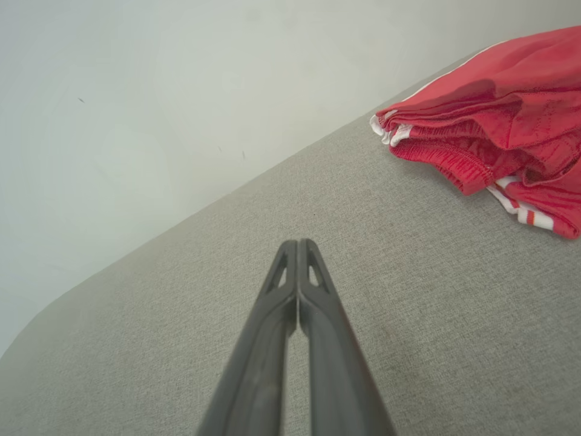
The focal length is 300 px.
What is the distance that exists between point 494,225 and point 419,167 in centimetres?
9.4

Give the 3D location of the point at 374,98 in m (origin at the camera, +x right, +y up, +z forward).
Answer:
(0.165, 0.232, 0.581)

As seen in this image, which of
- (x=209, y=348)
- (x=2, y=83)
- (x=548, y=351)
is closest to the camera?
(x=548, y=351)

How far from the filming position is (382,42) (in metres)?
0.533

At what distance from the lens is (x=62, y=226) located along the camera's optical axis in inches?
27.47

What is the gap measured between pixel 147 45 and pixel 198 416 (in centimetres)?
57.2

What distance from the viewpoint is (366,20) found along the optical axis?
517 millimetres

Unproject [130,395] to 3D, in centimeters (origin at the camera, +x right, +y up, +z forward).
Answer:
(-13.8, -15.2, 24.6)

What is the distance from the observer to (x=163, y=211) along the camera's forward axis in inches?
27.25

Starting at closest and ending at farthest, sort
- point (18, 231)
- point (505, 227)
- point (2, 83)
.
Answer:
1. point (505, 227)
2. point (2, 83)
3. point (18, 231)

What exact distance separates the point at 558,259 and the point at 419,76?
1.679 ft

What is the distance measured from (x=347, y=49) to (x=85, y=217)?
0.655m

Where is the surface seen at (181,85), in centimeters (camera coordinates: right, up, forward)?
(-19.6, 24.0, 56.3)

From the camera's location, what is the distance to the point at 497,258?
0.544ft

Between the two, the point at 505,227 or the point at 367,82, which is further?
the point at 367,82

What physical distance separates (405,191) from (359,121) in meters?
0.218

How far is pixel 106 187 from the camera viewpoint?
25.92 inches

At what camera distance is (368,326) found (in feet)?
0.589

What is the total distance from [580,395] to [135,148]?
0.704 m

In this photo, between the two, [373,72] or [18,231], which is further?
[18,231]

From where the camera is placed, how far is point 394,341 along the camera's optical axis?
165 millimetres

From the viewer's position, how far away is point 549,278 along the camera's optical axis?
0.475 feet

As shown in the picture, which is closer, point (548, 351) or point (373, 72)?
point (548, 351)
